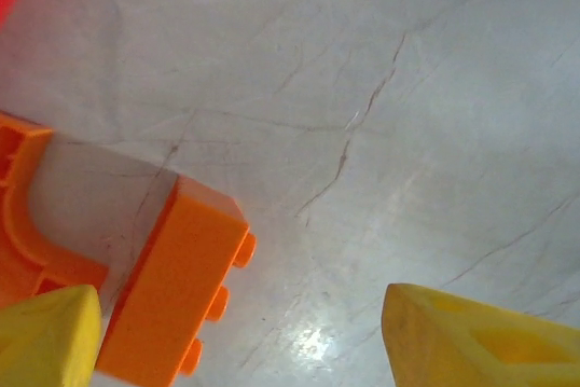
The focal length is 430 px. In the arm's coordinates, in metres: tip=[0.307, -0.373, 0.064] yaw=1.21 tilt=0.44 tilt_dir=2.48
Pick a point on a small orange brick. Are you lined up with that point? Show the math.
Small orange brick: pixel (180, 302)
Spot straight below the gripper: (234, 289)
Offset right in the picture ≈ -0.014 m
Offset up in the picture ≈ -0.003 m
Picture right, in the arm's axes = (cos(yaw), sin(yaw)) = (cos(1.21), sin(1.21)) = (0.353, 0.936)
Picture up, in the arm's axes = (-sin(yaw), cos(yaw)) = (-0.936, 0.353)
Move = offset right · picture right + offset up · picture up = -0.014 · (0.353, 0.936) + (-0.003) · (-0.936, 0.353) = (-0.002, -0.014) m
Target = tip + move = (0.307, -0.373) + (-0.002, -0.014) = (0.305, -0.387) m
Length of the move = √((-0.002)² + (-0.014)²) = 0.014 m
Lined up (within 0.02 m)? 0.014 < 0.02, so yes
